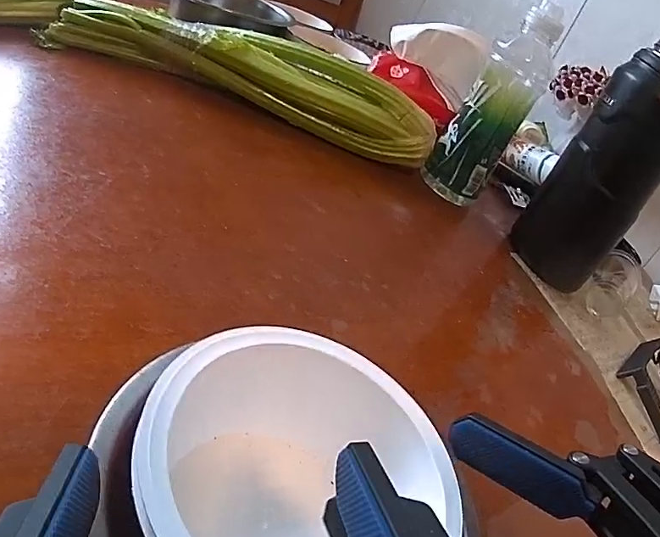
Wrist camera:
1. What's the range from the camera to the black flask at 607,175 in inches? Just the number.
17
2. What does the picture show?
Gripper fingers reach over a white bowl on a reddish-brown table, with various kitchen items further back.
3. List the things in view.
There is a white bowl, a bunch of celery, a clear bottle with a green label, a black flask, a red tissue pack, some metal and white dishes, and blue-and-black gripper fingers.
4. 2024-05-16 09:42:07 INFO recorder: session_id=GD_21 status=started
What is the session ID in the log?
The session ID is GD_21.
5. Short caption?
Gripper over a white bowl on a table
